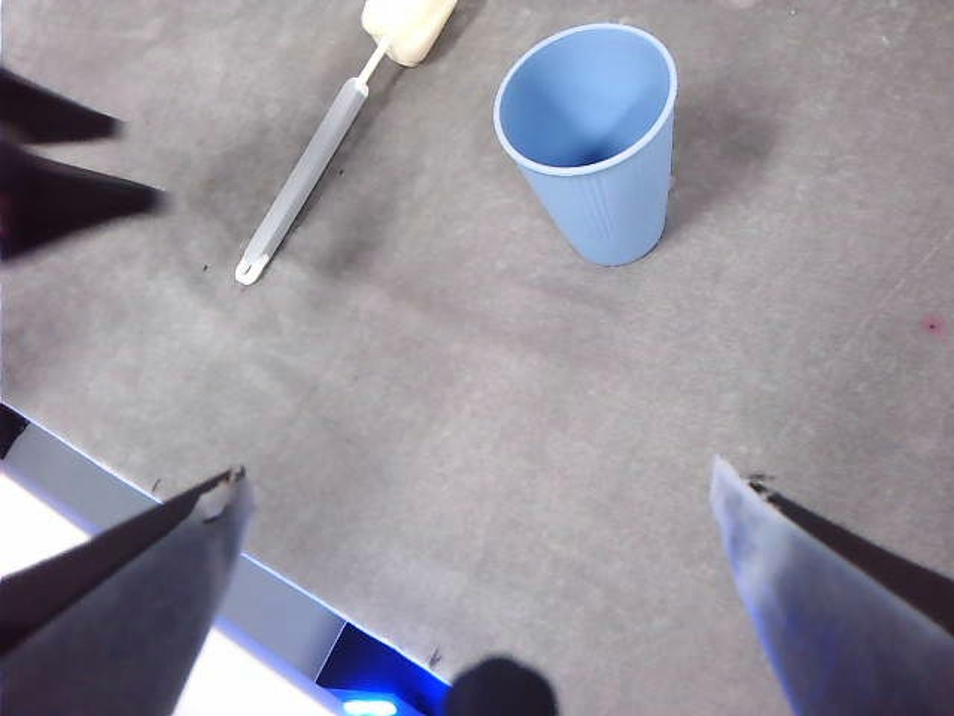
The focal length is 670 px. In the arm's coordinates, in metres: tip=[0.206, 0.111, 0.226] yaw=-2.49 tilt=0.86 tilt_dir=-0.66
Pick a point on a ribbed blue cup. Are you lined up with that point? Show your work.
Ribbed blue cup: at (585, 105)
Spot straight below the gripper: (613, 605)
Error right in the image ≈ 0.011 m, ignoring height (the point only appears left of the landing spot because of the viewpoint)
Error up in the image ≈ 0.240 m
Image right, in the arm's axes = (cos(yaw), sin(yaw)) = (cos(-2.49), sin(-2.49)) = (-0.795, -0.606)
Image up, in the arm's axes = (-sin(yaw), cos(yaw)) = (0.606, -0.795)
Move = error right × image right + error up × image up = 0.011 × (-0.795, -0.606) + 0.240 × (0.606, -0.795) = (0.137, -0.197) m
Target = tip + move = (0.206, 0.111) + (0.137, -0.197) = (0.343, -0.086) m
Length of the move = √(0.137² + (-0.197)²) = 0.240 m
Lined up (within 0.02 m)? 0.240 ≥ 0.02, so no
